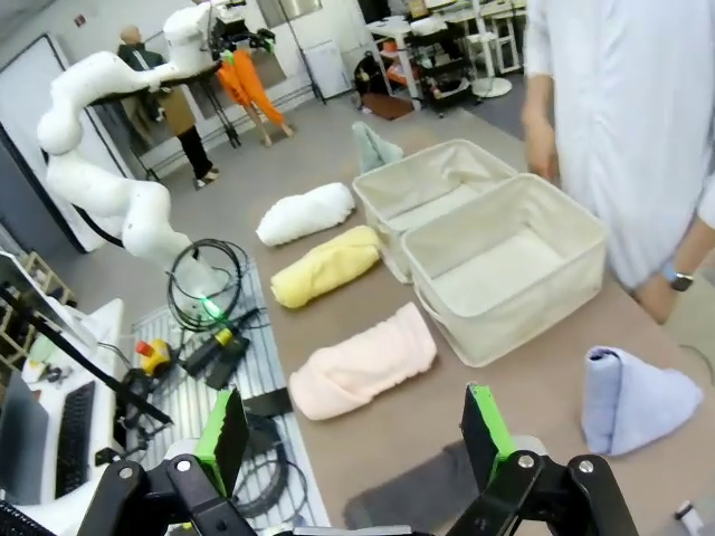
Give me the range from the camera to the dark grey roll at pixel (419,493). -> 0.443 metres.
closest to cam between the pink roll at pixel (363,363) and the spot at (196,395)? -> The pink roll at pixel (363,363).
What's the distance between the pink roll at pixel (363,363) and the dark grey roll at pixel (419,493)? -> 0.215 metres.
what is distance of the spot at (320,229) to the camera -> 0.979 metres.
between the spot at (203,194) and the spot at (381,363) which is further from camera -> The spot at (203,194).
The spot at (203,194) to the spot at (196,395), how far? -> 2.863 metres.
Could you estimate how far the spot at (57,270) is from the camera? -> 3.698 metres.
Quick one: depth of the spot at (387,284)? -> 0.792 metres.
